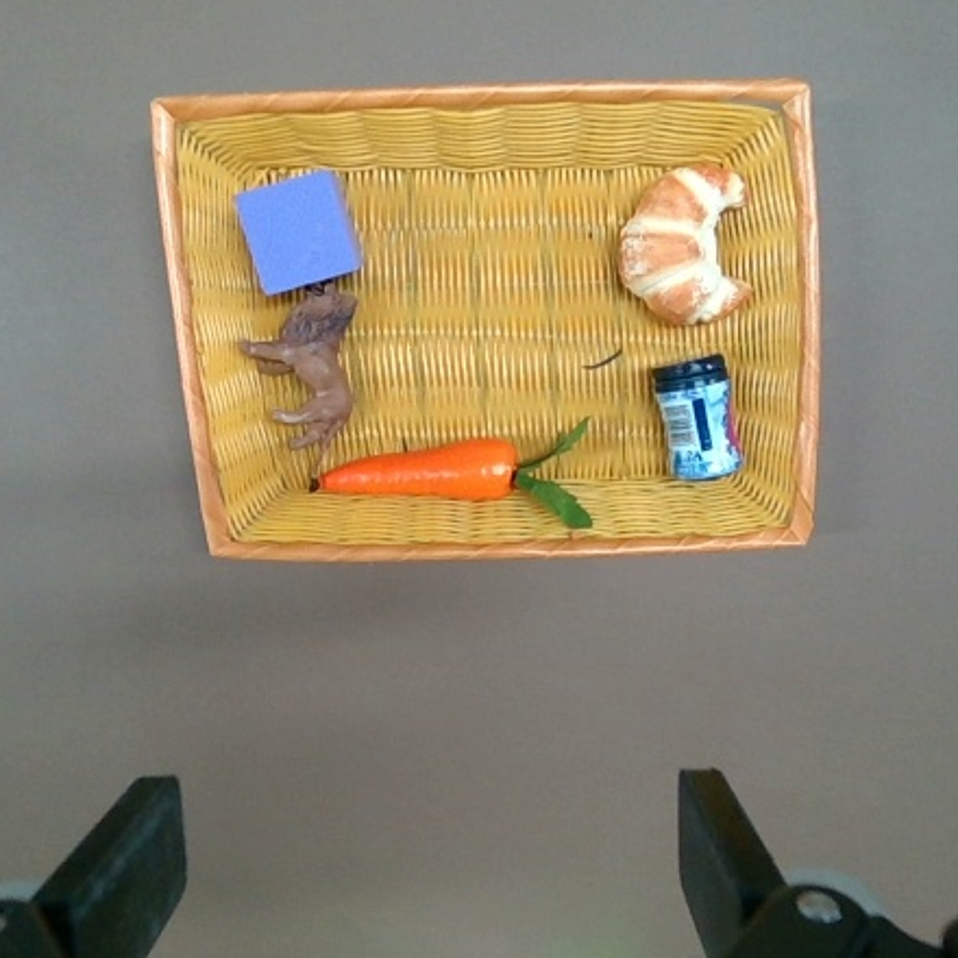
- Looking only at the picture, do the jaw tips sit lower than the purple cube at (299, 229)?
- Yes.
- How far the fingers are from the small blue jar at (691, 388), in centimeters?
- Close to 42.1 cm.
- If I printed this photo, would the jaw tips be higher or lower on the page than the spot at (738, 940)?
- In the photo, the jaw tips appear higher than the spot at (738, 940).
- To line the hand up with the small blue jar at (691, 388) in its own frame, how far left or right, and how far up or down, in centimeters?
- It's 14.4 cm right and 7.3 cm up in the gripper's frame.
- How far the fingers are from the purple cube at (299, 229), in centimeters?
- Close to 40.3 cm.
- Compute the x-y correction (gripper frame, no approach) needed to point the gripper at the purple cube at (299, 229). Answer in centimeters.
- To line the gripper up with the purple cube at (299, 229) in its own frame, it should move 9.8 cm left and 16.6 cm up.
